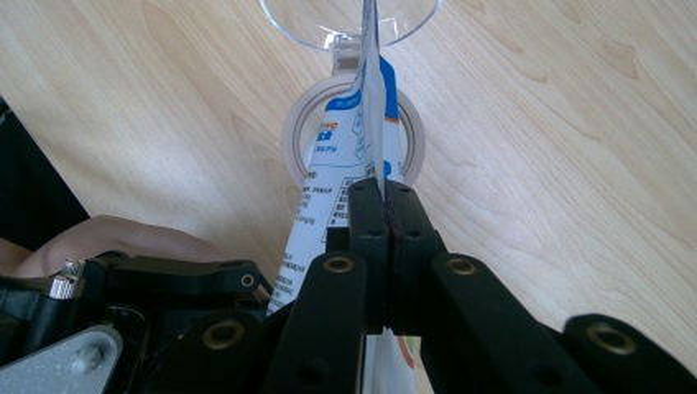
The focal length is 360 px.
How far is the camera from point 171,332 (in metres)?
0.125

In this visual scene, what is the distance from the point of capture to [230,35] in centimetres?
29.7

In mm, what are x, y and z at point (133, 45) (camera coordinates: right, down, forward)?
(-178, -127, 296)

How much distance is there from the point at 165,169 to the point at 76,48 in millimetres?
129

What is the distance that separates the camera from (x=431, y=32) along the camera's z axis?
300 mm

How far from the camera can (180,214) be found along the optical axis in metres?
0.284

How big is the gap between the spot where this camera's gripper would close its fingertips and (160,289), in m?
0.079

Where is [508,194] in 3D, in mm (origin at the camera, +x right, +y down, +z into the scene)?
(130, -2, 288)

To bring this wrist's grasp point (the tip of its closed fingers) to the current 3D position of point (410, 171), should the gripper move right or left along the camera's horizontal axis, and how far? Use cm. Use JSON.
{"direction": "right", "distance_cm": 2.5}

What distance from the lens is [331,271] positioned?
0.073 metres

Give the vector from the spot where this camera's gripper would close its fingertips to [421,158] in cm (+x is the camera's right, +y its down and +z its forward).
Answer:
(3.2, -2.8, 8.5)

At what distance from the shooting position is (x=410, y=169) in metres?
0.196

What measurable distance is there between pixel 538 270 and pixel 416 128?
172 millimetres

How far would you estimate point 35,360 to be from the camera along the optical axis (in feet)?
0.310

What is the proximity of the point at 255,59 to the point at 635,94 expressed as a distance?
319 mm

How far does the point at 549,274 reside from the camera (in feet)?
0.929

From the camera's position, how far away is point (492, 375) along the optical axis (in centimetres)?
5.1

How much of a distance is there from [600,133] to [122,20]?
0.410 metres

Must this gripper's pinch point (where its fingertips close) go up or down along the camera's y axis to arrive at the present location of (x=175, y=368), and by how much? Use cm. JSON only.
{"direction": "down", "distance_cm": 1.8}

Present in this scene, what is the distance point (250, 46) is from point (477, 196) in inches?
8.80

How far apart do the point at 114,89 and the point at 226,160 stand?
111 mm

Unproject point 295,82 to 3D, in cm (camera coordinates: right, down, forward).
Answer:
(-4.4, -9.4, 29.4)

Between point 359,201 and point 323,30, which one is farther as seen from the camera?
point 323,30
